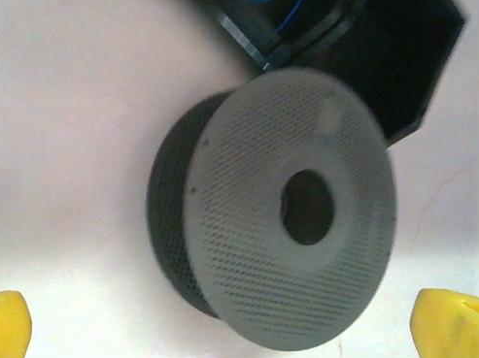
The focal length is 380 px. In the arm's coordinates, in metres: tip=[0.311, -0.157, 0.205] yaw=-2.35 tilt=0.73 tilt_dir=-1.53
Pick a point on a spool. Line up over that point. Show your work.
Spool: at (261, 256)
Going straight down, the gripper lands at: (72, 238)
Error right in the picture ~ 0.108 m
Error up in the picture ~ -0.014 m
Picture right, in the arm's axes = (cos(yaw), sin(yaw)) = (cos(-2.35), sin(-2.35)) = (-0.703, -0.711)
Picture up, in the arm's axes = (-sin(yaw), cos(yaw)) = (0.711, -0.703)
Move = error right * picture right + error up * picture up = 0.108 * (-0.703, -0.711) + (-0.014) * (0.711, -0.703) = (-0.086, -0.067) m
Target = tip + move = (0.311, -0.157) + (-0.086, -0.067) = (0.225, -0.224) m
Distance to move = sqrt((-0.086)**2 + (-0.067)**2) = 0.109 m
Already lined up (within 0.02 m)? 0.109 >= 0.02, so no
